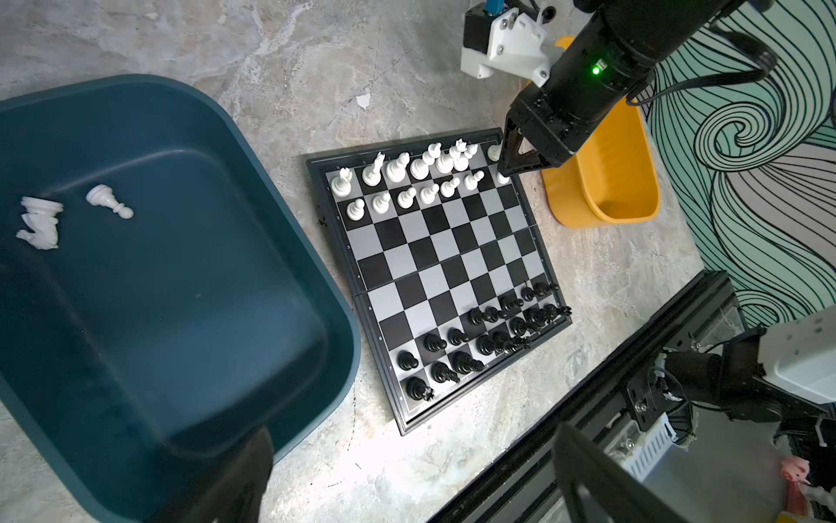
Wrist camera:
Panning which way, right or left, would be a mistake if you want the white pawn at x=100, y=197 centred in the shot?
right
Which answer, left or right, is the true side of the gripper where the white pawn sits in the camera view?
left
